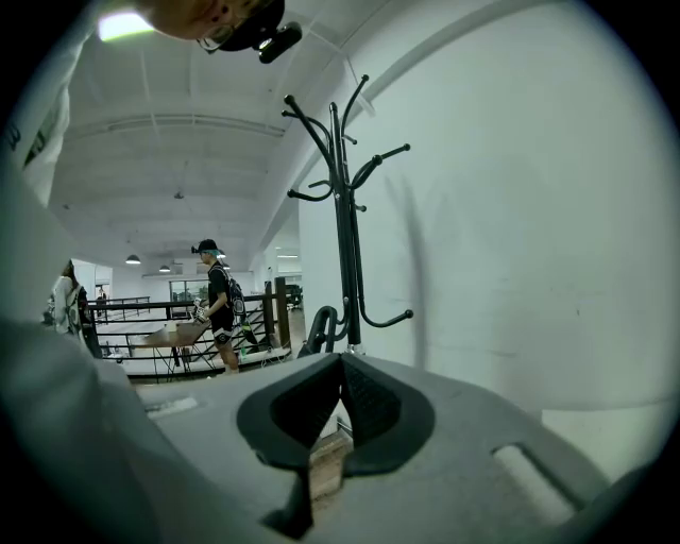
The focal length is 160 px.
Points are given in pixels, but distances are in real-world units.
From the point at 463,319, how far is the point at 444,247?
9.19 inches

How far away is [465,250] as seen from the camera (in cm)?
40.5

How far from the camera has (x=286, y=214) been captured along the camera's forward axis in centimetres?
234.7

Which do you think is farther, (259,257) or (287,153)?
(259,257)

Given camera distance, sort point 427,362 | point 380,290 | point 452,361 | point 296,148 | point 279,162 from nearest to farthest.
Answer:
point 452,361 < point 427,362 < point 380,290 < point 296,148 < point 279,162

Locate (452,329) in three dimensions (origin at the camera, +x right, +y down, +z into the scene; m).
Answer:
(0.356, 0.187, 0.435)

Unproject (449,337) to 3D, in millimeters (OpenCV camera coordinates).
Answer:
(354, 214, 439)

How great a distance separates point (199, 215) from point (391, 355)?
602.6 centimetres

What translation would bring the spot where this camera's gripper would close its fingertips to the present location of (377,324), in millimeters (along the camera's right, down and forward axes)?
(100, 79, 274)

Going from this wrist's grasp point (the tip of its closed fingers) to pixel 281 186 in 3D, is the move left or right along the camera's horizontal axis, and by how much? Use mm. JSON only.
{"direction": "left", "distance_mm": 845}

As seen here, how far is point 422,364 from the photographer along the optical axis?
512mm

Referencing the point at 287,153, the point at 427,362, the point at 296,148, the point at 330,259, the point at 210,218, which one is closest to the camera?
the point at 427,362

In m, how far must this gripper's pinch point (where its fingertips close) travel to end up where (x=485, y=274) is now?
0.486

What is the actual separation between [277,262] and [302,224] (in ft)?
11.409

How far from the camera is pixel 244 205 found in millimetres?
4205

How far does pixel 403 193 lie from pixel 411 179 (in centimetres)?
6.7

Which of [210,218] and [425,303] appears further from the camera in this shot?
[210,218]

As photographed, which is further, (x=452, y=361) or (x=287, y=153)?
(x=287, y=153)

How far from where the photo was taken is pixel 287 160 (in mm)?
1930

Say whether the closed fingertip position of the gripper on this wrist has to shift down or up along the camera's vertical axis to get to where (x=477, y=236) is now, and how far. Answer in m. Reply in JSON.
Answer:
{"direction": "up", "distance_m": 0.153}

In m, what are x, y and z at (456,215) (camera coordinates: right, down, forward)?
(0.361, -0.175, 0.422)

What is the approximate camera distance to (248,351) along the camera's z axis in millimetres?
2333

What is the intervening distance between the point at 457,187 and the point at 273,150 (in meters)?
3.420

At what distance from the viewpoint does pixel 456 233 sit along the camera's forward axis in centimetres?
42.7

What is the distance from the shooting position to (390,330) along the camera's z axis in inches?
25.36

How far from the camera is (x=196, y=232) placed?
157.91 inches

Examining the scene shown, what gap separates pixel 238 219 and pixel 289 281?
8.662ft
